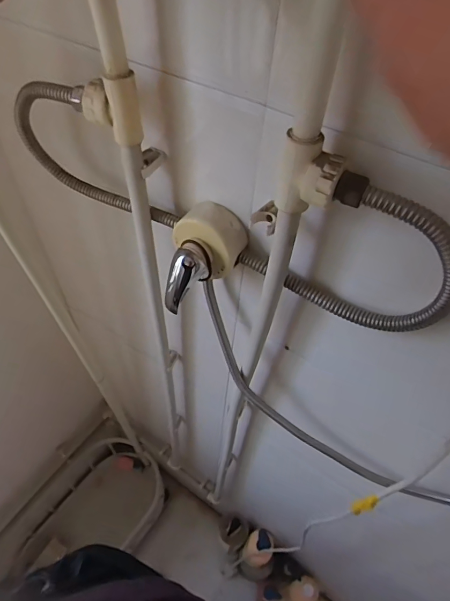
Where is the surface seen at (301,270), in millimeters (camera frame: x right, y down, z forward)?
(80, -31, 429)

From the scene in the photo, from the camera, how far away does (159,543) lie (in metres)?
1.465

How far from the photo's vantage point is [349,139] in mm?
320

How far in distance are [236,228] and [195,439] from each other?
76.9cm

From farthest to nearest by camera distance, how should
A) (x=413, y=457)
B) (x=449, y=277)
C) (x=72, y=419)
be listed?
(x=72, y=419) > (x=413, y=457) > (x=449, y=277)

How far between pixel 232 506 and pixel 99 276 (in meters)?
0.951

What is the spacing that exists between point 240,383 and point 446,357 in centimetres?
28.0

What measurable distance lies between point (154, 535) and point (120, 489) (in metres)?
0.205

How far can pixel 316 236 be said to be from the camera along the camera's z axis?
1.299 ft

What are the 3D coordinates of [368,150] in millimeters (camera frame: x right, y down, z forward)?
(110, -116, 319)

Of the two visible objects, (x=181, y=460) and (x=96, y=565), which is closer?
(x=96, y=565)

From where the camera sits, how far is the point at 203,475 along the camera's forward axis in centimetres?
124.7

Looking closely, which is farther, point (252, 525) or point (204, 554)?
point (204, 554)

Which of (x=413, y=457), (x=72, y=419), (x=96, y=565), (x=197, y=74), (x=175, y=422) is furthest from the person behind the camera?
(x=72, y=419)

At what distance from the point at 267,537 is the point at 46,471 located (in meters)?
0.691

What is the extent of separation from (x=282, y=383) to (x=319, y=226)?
29.7 centimetres

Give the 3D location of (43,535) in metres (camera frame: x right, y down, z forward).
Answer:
(-0.617, 0.795, 1.336)

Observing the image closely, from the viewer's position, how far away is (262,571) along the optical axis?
1260mm

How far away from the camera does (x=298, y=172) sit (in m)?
0.310

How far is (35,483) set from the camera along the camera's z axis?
1.193m

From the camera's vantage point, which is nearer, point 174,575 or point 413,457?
point 413,457

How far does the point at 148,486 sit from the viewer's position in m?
1.512

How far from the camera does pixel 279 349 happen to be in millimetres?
563
